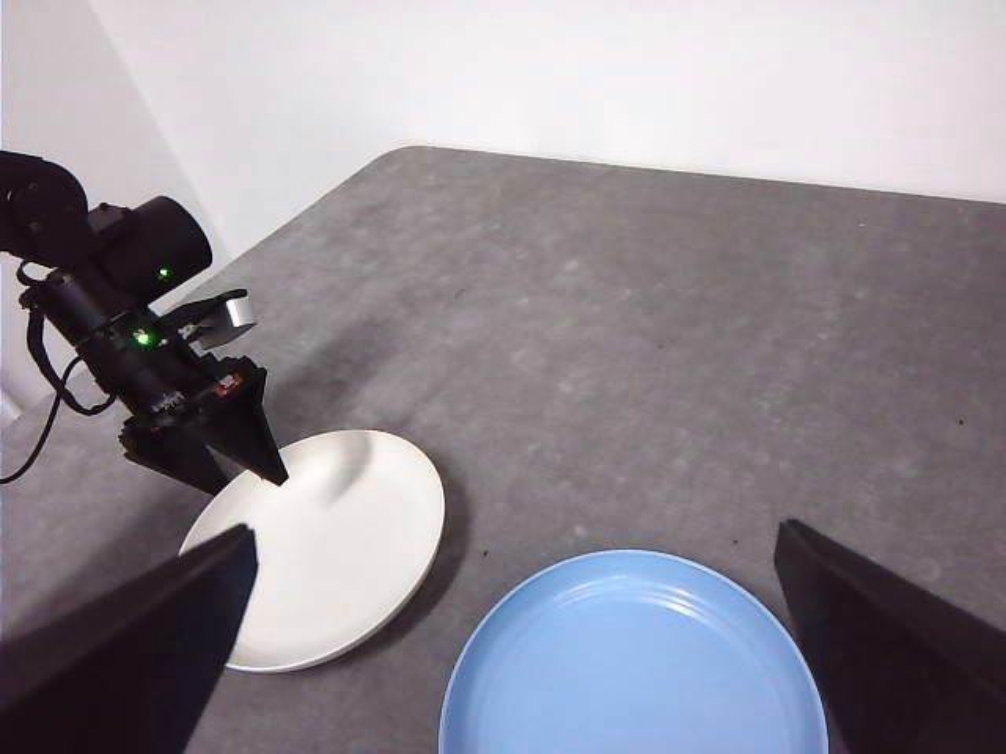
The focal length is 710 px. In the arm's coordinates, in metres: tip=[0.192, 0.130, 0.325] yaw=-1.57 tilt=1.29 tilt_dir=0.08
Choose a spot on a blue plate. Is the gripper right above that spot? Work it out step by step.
Blue plate: pixel (623, 651)
Going straight down, the gripper lands: below the image
Gap right in the image ≈ -0.010 m
Gap up in the image ≈ 0.149 m
Image right, in the arm's axes = (cos(yaw), sin(yaw)) = (cos(-1.57), sin(-1.57)) = (0.001, -1.000)
Image up, in the arm's axes = (-sin(yaw), cos(yaw)) = (1.000, 0.001)
Move = gap right × image right + gap up × image up = -0.010 × (0.001, -1.000) + 0.149 × (1.000, 0.001) = (0.149, 0.010) m
Goal = tip + move = (0.192, 0.130) + (0.149, 0.010) = (0.341, 0.140) m
Length of the move = √(0.149² + 0.010²) = 0.149 m
Lined up (within 0.02 m)? 0.149 ≥ 0.02, so no
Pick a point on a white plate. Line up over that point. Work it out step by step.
White plate: pixel (348, 534)
Going straight down, the gripper lands: below the image
Gap right in the image ≈ -0.198 m
Gap up in the image ≈ 0.260 m
Image right, in the arm's axes = (cos(yaw), sin(yaw)) = (cos(-1.57), sin(-1.57)) = (0.001, -1.000)
Image up, in the arm's axes = (-sin(yaw), cos(yaw)) = (1.000, 0.001)
Move = gap right × image right + gap up × image up = -0.198 × (0.001, -1.000) + 0.260 × (1.000, 0.001) = (0.260, 0.198) m
Goal = tip + move = (0.192, 0.130) + (0.260, 0.198) = (0.452, 0.328) m
Length of the move = √(0.260² + 0.198²) = 0.327 m
Already lined up (within 0.02 m)? 0.327 ≥ 0.02, so no
